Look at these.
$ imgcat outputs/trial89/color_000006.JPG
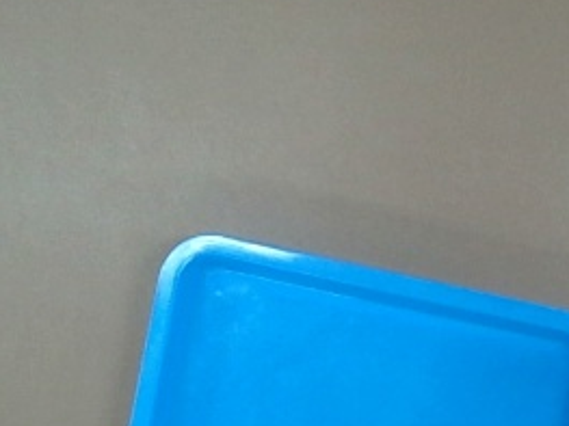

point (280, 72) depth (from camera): 618 mm.
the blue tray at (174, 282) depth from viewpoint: 589 mm.
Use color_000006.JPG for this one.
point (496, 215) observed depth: 597 mm.
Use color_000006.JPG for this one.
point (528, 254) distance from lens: 593 mm.
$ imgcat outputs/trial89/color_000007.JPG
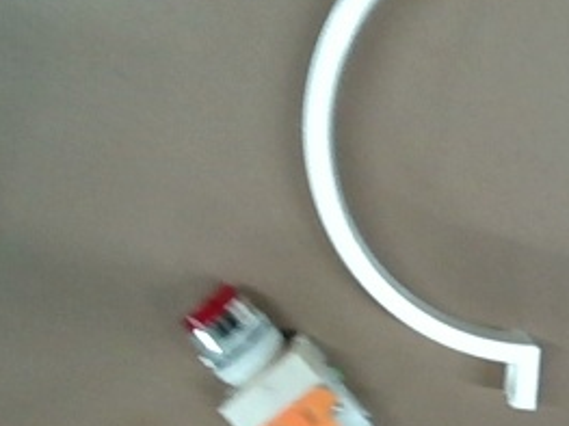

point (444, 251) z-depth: 316 mm.
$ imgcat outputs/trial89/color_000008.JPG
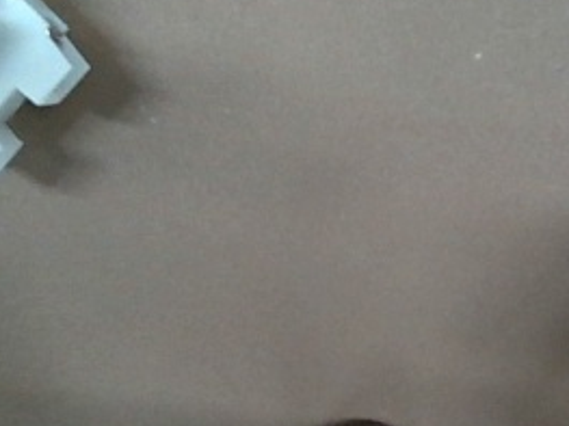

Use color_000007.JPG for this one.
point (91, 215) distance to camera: 330 mm.
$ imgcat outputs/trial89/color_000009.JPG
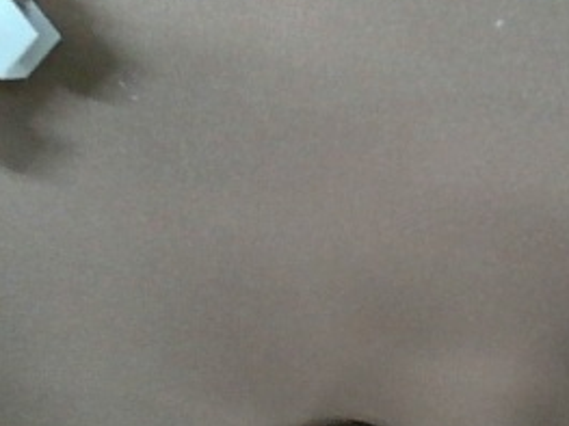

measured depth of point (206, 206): 166 mm.
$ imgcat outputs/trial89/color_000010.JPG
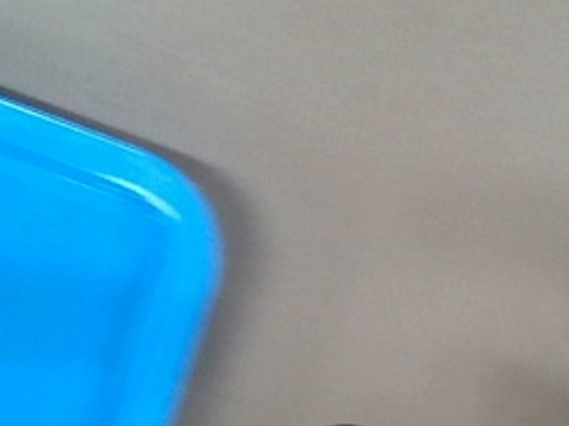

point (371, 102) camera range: 315 mm.
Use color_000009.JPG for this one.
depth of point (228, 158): 164 mm.
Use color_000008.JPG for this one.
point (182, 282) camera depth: 189 mm.
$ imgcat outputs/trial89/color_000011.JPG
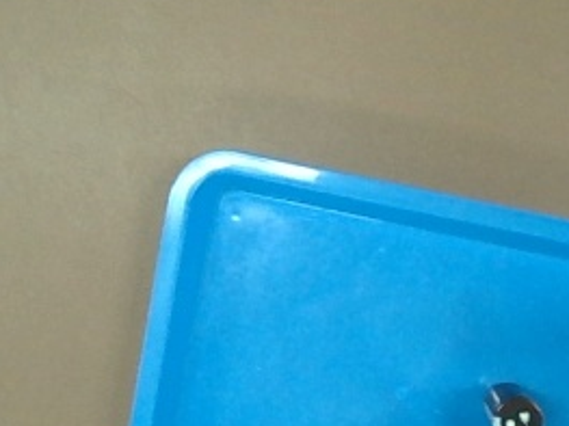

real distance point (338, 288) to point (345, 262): 18 mm.
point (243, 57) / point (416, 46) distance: 110 mm.
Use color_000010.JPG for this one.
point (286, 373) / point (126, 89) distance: 122 mm.
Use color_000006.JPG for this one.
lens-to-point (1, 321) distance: 628 mm.
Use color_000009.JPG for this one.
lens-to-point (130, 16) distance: 162 mm.
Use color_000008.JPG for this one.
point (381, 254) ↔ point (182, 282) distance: 44 mm.
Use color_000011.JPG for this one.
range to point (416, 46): 545 mm.
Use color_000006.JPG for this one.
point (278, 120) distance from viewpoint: 616 mm.
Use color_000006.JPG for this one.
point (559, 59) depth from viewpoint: 599 mm.
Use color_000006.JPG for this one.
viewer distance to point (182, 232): 618 mm.
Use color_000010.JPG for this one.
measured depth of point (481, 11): 306 mm.
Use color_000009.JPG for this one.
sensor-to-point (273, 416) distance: 172 mm.
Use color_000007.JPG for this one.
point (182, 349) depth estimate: 333 mm.
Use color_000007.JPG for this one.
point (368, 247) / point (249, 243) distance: 45 mm.
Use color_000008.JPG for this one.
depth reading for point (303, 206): 182 mm.
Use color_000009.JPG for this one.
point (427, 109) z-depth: 157 mm.
